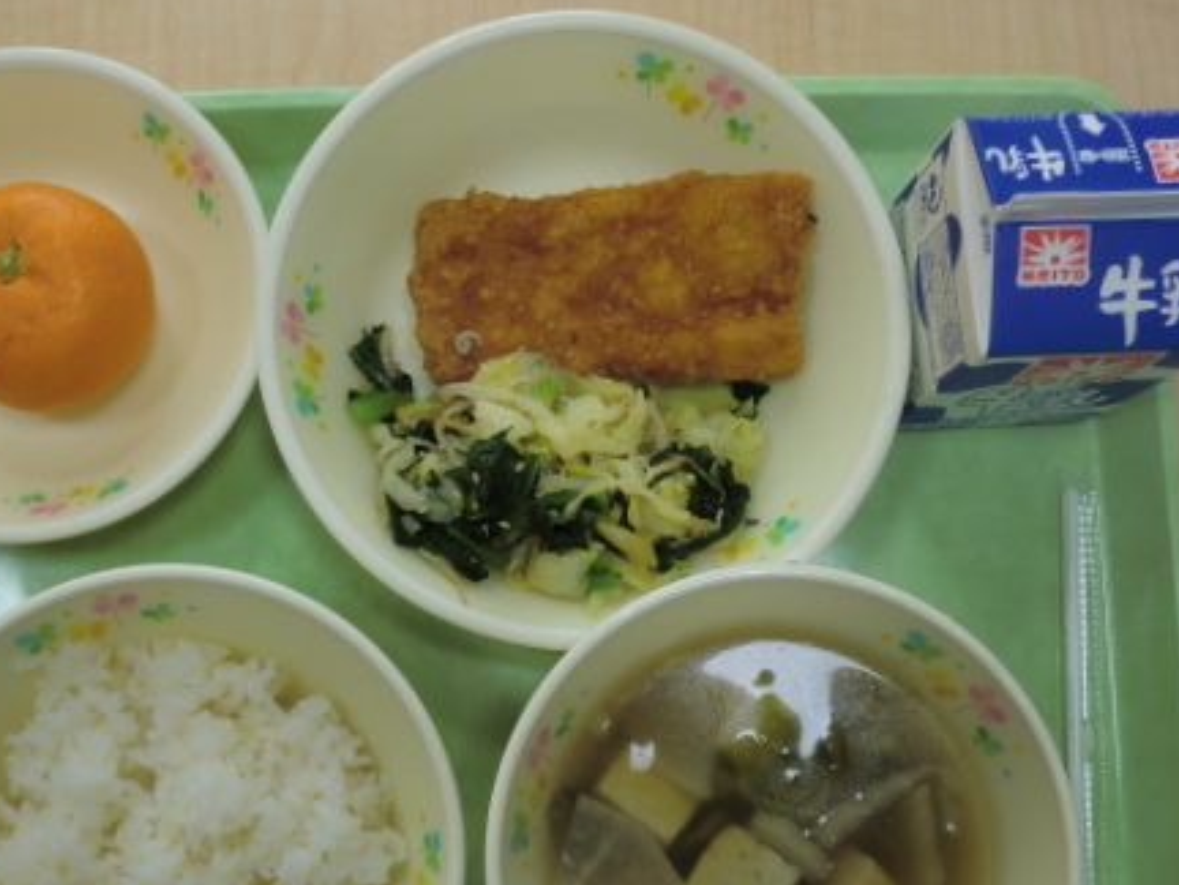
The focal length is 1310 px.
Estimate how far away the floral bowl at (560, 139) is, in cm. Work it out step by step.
Opposite edges: (258, 337), (911, 337)
Real size ≈ 17.4 cm
Apparent size = 911 - 258 = 653 px
Distance from the camera = focal length * real size / apparent size = 1310 * 17.4 / 653 = 34.9 cm
